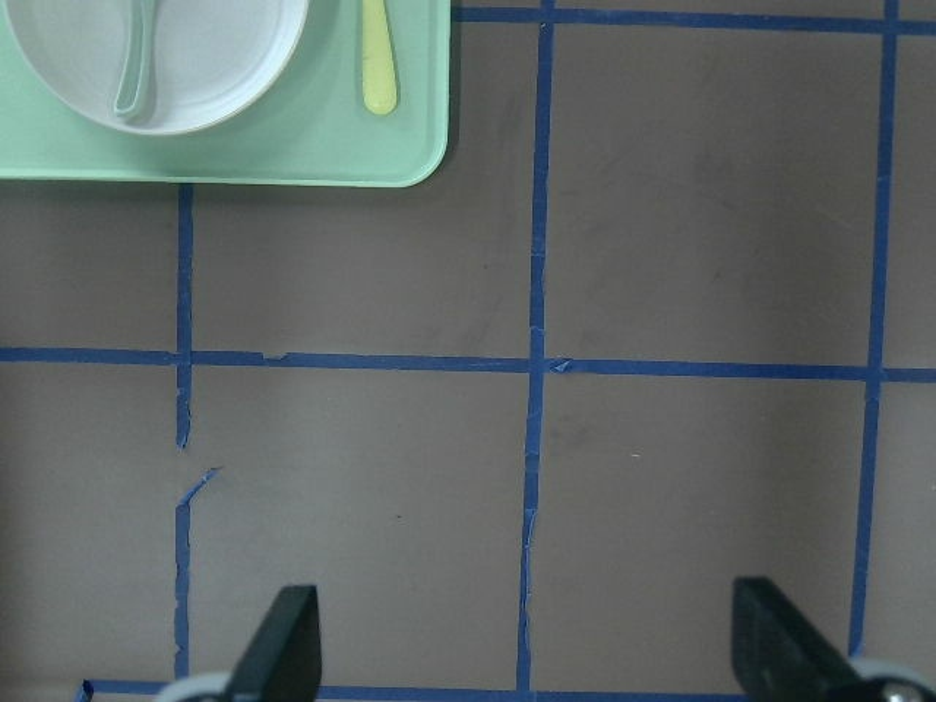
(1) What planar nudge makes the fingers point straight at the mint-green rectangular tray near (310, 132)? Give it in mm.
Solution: left 123, up 175
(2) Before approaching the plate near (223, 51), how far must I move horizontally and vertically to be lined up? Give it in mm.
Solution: left 180, up 227
